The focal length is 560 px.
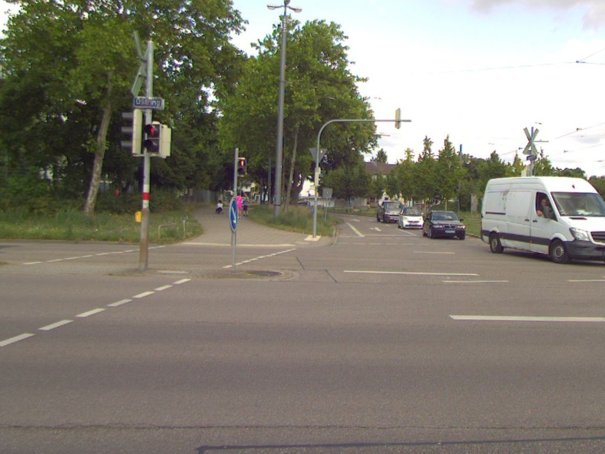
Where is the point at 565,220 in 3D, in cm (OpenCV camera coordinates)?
(748, -17, 1569)

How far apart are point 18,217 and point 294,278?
16.7 meters

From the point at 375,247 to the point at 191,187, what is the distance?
32312mm

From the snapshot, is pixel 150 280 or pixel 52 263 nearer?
pixel 150 280

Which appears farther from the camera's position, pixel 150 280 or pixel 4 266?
pixel 4 266

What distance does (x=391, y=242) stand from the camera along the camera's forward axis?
2157 centimetres

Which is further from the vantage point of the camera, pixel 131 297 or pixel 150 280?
pixel 150 280

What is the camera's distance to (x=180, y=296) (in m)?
8.25

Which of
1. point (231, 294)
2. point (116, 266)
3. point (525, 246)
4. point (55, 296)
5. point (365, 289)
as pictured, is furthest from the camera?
point (525, 246)

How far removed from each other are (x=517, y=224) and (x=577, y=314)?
426 inches

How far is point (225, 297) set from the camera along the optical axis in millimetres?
8215

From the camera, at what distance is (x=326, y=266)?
12029 mm

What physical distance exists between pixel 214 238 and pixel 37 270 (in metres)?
10.2

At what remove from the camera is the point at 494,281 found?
10.5 m

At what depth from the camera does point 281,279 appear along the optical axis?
33.0 ft

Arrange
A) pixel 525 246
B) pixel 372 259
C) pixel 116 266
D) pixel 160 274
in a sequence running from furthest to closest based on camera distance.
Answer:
pixel 525 246, pixel 372 259, pixel 116 266, pixel 160 274

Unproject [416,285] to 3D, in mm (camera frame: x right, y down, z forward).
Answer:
(1975, 968, 9721)

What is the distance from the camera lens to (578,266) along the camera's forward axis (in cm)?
1370

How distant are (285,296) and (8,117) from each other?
29.1m

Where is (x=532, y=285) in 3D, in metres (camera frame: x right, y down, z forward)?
(4.20, 1.02, 10.15)

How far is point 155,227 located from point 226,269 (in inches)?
360

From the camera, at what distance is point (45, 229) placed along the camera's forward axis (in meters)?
19.1

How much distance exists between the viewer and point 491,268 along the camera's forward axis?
12.7 metres
